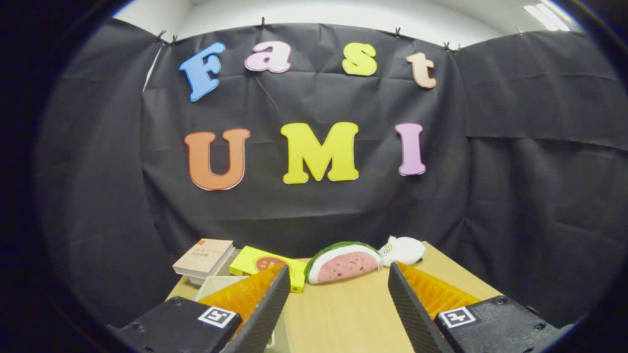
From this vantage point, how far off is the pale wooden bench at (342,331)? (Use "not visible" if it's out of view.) 375 millimeters
